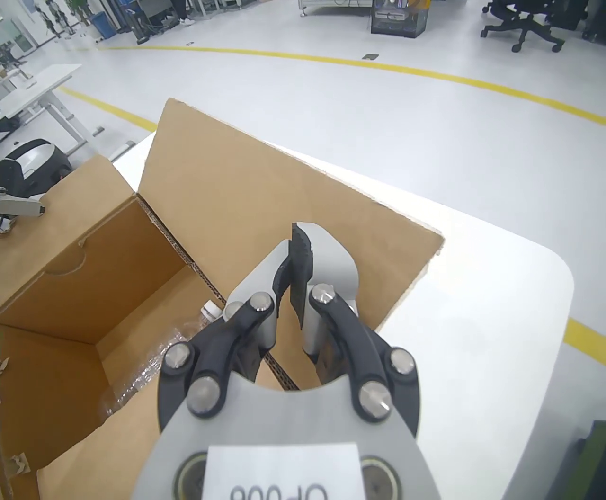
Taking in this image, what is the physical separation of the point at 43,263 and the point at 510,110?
7.100 ft

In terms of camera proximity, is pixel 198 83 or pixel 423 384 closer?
pixel 423 384

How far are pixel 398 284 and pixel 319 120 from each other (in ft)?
5.628

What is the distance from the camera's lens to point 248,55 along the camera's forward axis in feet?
7.803

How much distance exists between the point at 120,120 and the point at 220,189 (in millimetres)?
2877

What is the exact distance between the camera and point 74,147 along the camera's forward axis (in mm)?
2082

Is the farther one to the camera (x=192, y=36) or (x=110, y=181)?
(x=192, y=36)

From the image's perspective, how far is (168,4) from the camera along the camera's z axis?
11.928ft

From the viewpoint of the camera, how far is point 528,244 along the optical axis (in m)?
0.299

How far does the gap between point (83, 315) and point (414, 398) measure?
42.9 centimetres

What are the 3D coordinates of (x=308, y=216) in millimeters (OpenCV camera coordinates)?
(11, -18, 144)

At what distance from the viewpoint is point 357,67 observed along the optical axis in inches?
72.15

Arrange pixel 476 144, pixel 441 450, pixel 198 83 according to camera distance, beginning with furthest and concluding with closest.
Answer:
pixel 198 83, pixel 476 144, pixel 441 450

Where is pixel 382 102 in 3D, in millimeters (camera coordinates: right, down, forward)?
(652, -1019, 1539)

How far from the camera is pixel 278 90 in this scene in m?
1.877

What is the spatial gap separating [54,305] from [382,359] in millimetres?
400

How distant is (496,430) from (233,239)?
33.8cm

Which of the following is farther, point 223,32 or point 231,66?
point 223,32

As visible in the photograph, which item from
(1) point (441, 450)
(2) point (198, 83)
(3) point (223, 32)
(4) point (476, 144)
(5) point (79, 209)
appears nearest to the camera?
(1) point (441, 450)

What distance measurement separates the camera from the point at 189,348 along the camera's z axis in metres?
0.073

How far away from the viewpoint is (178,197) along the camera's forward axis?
22.9 cm

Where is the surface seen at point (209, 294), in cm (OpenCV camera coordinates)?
(-13.0, 7.9, 36.8)

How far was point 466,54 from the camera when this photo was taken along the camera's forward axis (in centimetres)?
166.4
